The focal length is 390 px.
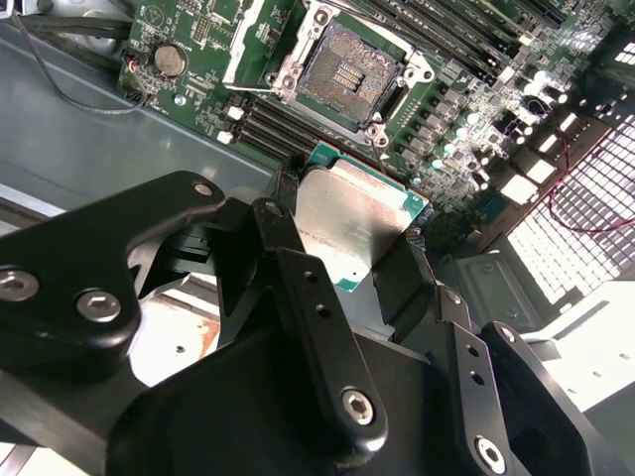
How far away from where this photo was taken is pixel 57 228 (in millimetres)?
74

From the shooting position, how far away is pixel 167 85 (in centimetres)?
28.1

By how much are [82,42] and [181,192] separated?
25.7 centimetres

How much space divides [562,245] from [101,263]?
273mm

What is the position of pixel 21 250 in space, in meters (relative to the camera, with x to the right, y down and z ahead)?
(-0.050, 0.002, 0.066)

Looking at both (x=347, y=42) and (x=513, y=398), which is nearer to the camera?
(x=513, y=398)

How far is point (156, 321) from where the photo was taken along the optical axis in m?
0.41

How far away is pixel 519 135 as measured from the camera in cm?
29.0

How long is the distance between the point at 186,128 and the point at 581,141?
0.944 feet

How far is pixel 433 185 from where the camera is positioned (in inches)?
12.65

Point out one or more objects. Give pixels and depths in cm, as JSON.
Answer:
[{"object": "cpu cover", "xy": [249, 50], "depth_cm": 26.7}]

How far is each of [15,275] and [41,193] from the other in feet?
0.44

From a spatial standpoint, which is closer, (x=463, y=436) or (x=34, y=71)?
(x=463, y=436)

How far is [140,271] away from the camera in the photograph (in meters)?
0.09

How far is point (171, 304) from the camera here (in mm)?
424

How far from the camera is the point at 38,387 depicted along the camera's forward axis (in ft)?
0.19

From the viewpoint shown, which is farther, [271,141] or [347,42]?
[271,141]

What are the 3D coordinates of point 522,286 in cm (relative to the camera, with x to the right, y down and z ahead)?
(14.1, 3.4, 26.6)
